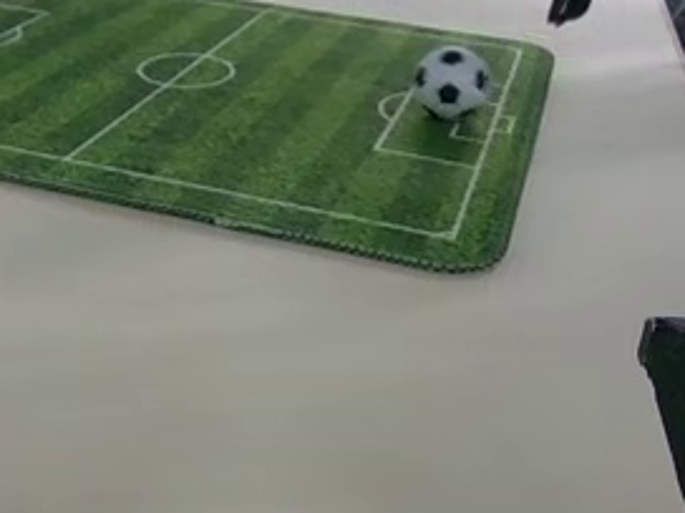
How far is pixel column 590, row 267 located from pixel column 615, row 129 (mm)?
roughly 95 mm

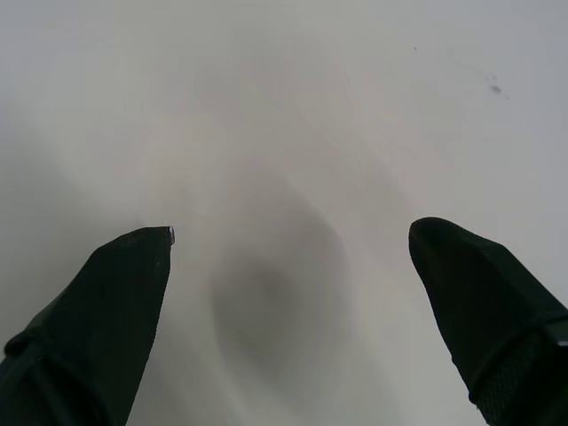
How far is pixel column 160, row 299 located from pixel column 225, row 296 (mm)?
roughly 28 mm

